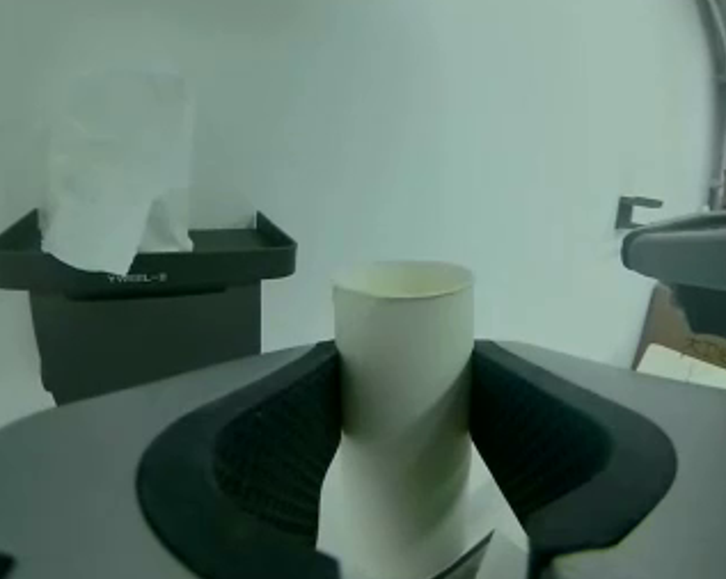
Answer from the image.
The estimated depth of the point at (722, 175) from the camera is 308.7 centimetres.
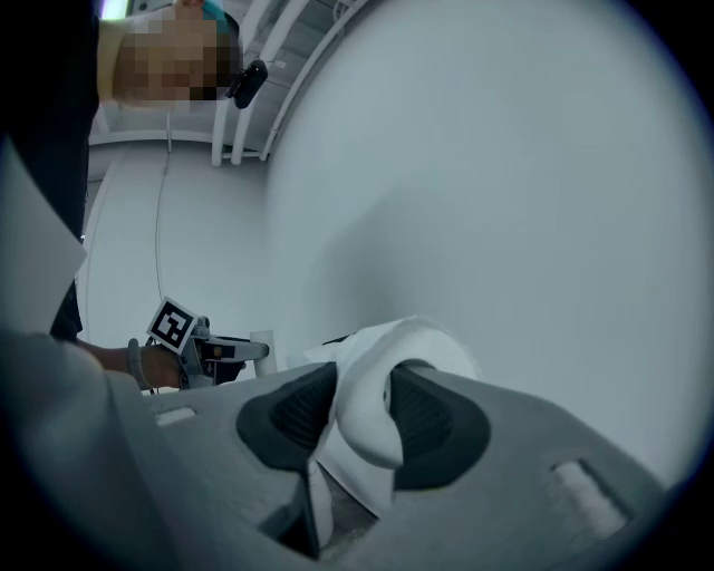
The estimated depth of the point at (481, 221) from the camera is 19.0 centimetres.
